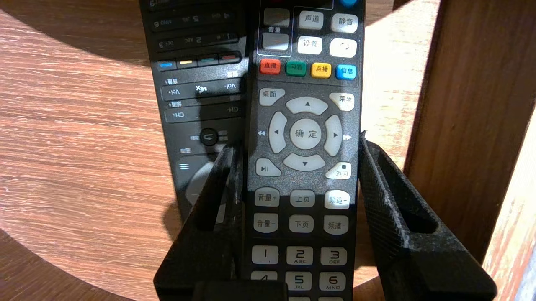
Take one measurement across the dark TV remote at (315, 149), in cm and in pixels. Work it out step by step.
Physical size ≈ 3.7 cm
Edge pixels: (248, 147), (357, 151)
Size in the image = √((357 - 248)² + (151 - 147)²) = 109 px
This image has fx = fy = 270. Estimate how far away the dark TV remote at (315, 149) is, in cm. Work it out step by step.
Distance from the camera = focal length · physical size / size in the image = 270 · 3.7 / 109 = 9.2 cm
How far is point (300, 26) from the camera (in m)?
0.089
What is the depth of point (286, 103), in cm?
8.8
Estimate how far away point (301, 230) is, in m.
0.090
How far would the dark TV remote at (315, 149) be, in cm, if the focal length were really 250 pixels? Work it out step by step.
Distance from the camera = focal length · physical size / size in the image = 250 · 3.7 / 109 = 8.5 cm
